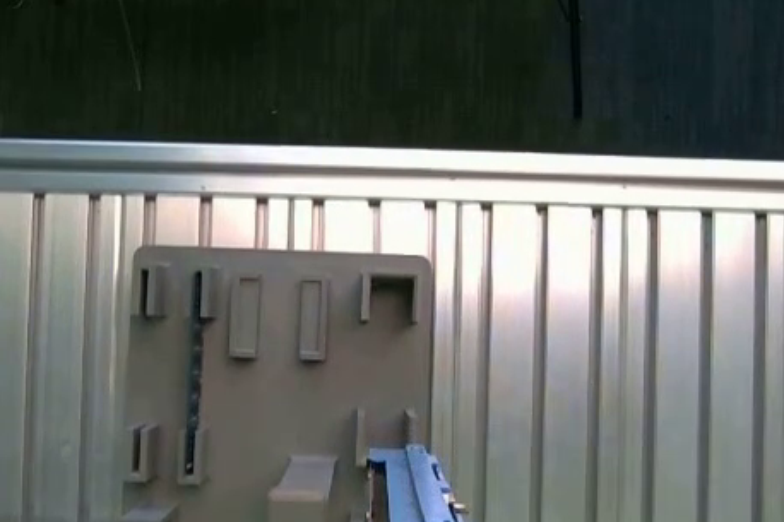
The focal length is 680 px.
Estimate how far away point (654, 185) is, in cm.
48.1
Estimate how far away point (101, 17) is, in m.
1.29
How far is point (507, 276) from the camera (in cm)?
47.9
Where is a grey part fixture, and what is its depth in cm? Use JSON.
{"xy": [276, 361], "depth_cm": 46.2}
